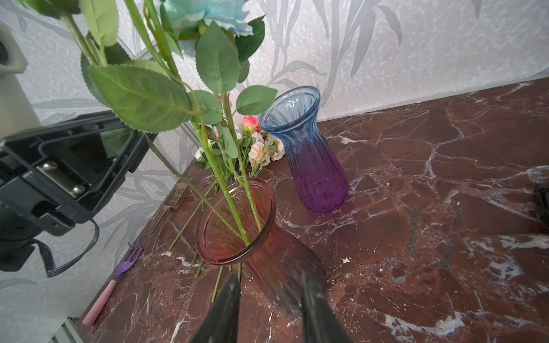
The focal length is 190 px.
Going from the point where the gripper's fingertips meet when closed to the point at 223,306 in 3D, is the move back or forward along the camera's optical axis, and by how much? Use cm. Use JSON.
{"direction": "back", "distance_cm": 2.3}

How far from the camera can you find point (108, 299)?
55.4 cm

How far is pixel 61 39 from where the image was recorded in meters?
0.60

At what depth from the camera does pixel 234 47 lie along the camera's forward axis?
0.520 ft

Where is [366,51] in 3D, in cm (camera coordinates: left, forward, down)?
(-24.8, 48.3, -28.4)

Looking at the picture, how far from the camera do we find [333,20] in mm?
462

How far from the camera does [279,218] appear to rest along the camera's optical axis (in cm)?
45.4

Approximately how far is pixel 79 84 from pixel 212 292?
746mm

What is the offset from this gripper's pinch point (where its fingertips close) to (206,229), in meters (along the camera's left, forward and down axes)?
(0.070, 0.129, 0.011)

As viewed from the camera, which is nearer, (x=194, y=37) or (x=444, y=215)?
(x=194, y=37)

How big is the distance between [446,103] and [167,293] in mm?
775

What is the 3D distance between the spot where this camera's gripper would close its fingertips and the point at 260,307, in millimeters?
309

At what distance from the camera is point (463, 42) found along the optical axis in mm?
410

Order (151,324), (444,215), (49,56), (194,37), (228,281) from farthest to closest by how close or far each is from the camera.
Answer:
(49,56) → (151,324) → (444,215) → (194,37) → (228,281)

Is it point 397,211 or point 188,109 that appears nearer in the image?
point 188,109

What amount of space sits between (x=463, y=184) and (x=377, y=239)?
0.545 feet

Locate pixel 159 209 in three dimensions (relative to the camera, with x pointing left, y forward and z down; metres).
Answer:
(0.415, 0.745, 0.130)

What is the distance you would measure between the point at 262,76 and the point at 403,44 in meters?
0.38

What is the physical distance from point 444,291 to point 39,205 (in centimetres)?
43.5

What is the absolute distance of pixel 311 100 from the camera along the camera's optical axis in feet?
1.00

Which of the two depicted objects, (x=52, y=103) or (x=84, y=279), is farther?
(x=84, y=279)

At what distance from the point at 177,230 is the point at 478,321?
0.65m

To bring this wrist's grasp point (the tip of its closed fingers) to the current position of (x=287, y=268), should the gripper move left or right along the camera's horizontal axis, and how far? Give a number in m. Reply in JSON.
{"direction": "right", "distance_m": 0.026}

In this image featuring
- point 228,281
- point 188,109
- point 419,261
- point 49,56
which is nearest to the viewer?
point 228,281

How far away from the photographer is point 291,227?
423 millimetres

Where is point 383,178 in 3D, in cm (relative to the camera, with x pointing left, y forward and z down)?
(-23.9, 39.6, 1.1)

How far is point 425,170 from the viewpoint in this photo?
36.8cm
